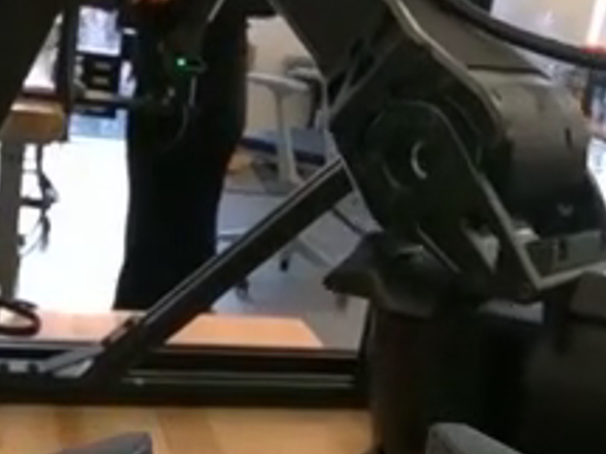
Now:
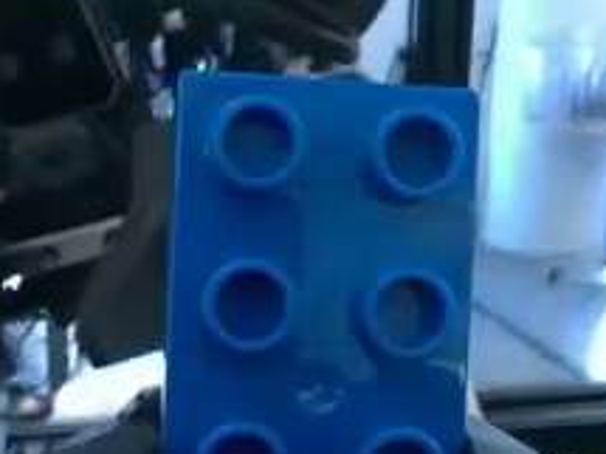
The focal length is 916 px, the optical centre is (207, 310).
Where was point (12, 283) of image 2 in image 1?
moved
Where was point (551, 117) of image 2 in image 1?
hidden
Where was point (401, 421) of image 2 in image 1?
moved
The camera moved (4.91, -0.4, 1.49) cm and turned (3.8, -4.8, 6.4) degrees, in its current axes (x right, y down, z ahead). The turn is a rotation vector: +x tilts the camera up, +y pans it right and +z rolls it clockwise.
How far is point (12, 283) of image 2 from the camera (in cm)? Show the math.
Match in image 1: it moved, so can't triangulate
Depth ≈ 28.1 cm
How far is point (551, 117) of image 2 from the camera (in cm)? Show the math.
Match in image 1: hidden, so can't triangulate
Depth ≈ 399.8 cm
